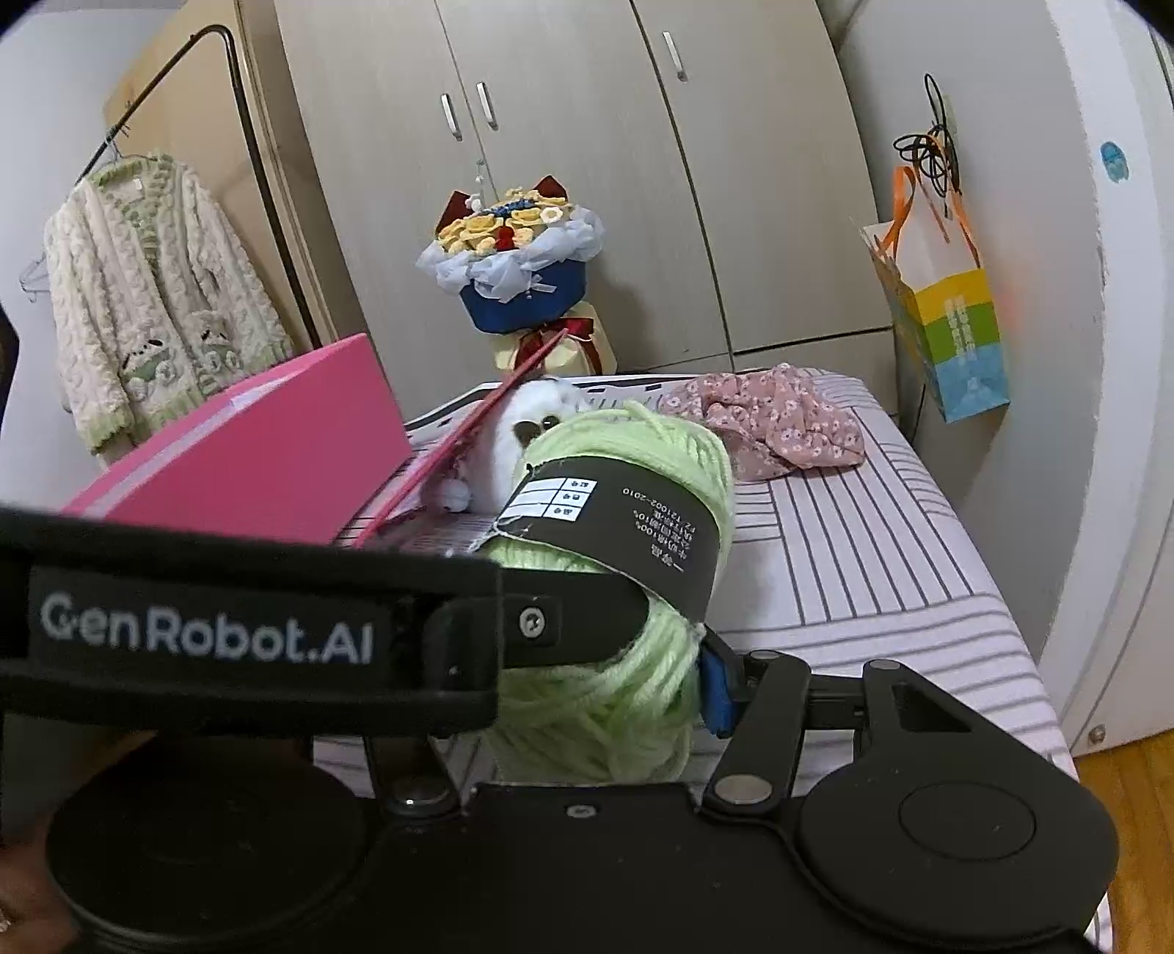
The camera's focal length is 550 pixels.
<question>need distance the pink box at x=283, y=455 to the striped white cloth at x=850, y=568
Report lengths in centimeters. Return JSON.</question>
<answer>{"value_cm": 32.1}</answer>
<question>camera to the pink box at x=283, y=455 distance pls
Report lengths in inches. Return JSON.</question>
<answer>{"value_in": 12.2}</answer>
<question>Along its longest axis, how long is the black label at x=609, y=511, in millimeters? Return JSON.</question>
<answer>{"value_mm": 52}</answer>
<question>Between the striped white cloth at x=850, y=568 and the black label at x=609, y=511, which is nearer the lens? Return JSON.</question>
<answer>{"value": "black label"}</answer>
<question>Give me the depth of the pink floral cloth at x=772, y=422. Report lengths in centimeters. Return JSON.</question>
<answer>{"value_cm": 26.9}</answer>
